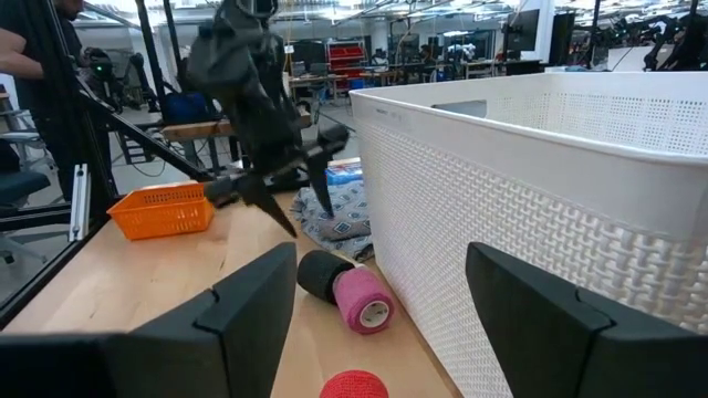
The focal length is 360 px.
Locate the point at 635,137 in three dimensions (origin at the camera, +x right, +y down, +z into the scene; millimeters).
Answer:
(308, -67, 389)

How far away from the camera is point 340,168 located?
0.755 metres

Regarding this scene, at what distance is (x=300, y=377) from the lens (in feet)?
1.006

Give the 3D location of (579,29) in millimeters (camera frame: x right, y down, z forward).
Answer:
(2120, -1596, 3346)

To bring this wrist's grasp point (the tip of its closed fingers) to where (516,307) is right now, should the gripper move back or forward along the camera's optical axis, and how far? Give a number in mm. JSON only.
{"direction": "back", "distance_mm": 28}

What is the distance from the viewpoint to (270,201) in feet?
1.451

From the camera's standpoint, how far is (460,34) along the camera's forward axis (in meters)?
4.647

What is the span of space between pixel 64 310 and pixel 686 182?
22.03 inches

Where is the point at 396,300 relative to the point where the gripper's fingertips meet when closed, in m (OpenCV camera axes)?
(0.037, 0.093, 0.286)

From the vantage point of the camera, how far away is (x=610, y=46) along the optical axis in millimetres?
3146

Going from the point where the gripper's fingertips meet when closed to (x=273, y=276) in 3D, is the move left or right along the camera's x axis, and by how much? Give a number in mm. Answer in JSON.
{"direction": "left", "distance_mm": 29}

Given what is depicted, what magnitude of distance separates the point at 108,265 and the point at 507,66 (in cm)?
391.1

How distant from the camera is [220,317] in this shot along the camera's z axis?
62mm

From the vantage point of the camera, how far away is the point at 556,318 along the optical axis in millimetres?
68

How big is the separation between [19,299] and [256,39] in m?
0.441

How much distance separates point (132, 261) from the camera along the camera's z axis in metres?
0.524

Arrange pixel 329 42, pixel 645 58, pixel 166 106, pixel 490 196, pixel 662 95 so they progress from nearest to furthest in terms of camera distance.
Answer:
pixel 490 196 < pixel 662 95 < pixel 166 106 < pixel 645 58 < pixel 329 42

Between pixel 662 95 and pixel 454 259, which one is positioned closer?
pixel 454 259

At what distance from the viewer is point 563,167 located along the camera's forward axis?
5.12 inches

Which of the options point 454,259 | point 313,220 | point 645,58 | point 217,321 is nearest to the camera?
point 217,321

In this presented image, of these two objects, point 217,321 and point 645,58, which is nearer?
point 217,321

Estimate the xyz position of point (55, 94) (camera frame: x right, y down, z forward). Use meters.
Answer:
(-0.513, -0.180, 0.613)

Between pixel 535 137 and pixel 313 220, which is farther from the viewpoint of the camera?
pixel 313 220

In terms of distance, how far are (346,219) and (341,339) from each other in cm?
19.3

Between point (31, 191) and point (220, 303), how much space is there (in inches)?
112.99

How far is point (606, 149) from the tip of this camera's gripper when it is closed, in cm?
7.7

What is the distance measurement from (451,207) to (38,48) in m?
0.731
